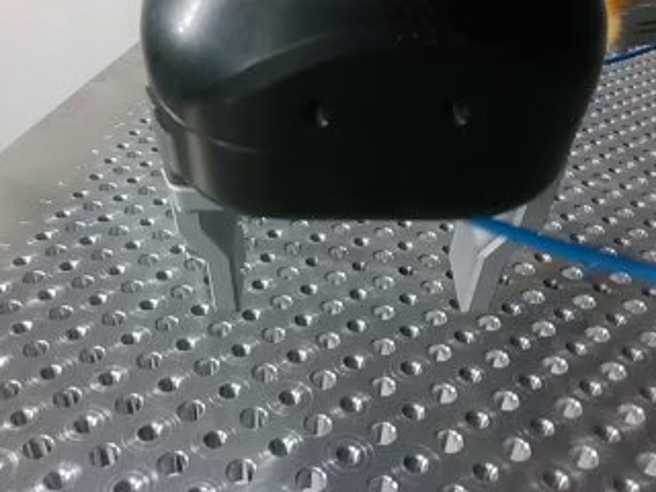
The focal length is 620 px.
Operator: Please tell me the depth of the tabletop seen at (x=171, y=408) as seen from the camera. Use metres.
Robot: Approximately 0.194 m.
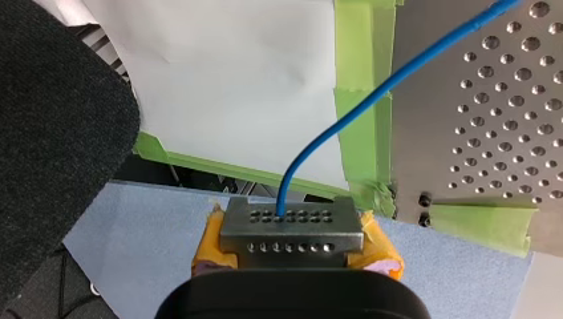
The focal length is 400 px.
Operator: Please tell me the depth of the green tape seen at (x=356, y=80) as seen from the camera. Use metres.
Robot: Approximately 0.293 m.
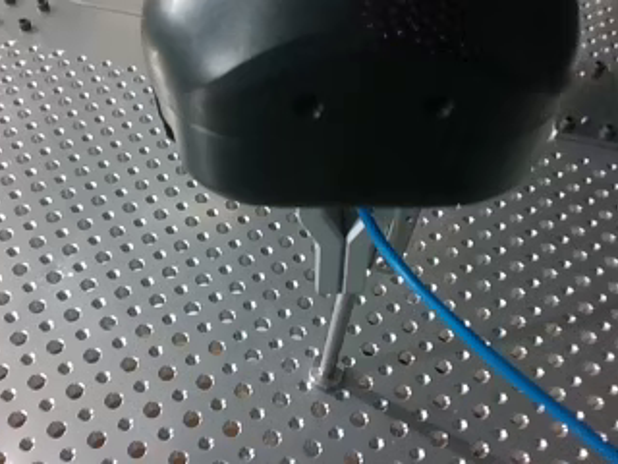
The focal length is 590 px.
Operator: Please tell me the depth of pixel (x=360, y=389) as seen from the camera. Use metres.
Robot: Approximately 0.303 m.
